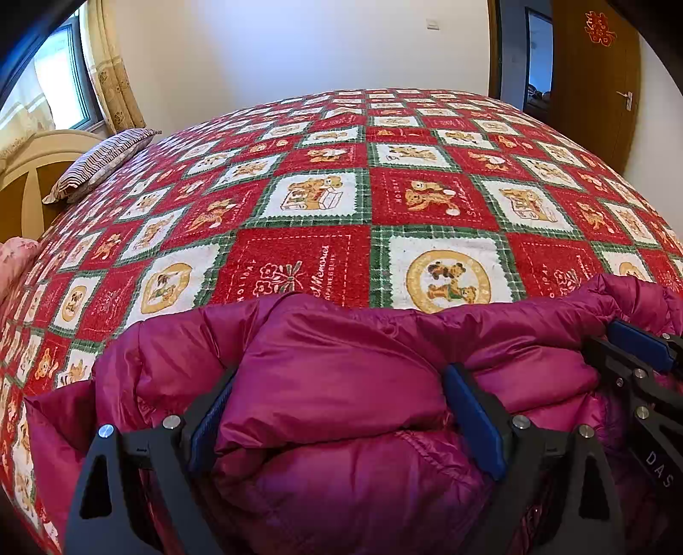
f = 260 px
**Question:** I'd like the distance from the camera to the surface at column 352, row 503.
**Answer:** roughly 0.060 metres

**Question:** Is the surface at column 396, row 365 less than 0.05 metres away from where the picture was taken?
**Answer:** no

**Question:** Looking at this photo, what's the depth of the surface at column 266, row 161?
**Answer:** roughly 0.283 metres

**Question:** how much farther is the surface at column 339, row 81 compared to the surface at column 344, row 334
**Answer:** roughly 1.230 metres

**Question:** what is distance of the surface at column 522, row 317 to the camera
**Answer:** roughly 0.095 metres

**Question:** What's the distance from my viewpoint to the surface at column 432, row 369?
**Answer:** roughly 0.098 metres

**Question:** How far do you reckon the surface at column 339, row 81 is from the surface at column 266, row 161?
**Answer:** roughly 1.623 metres

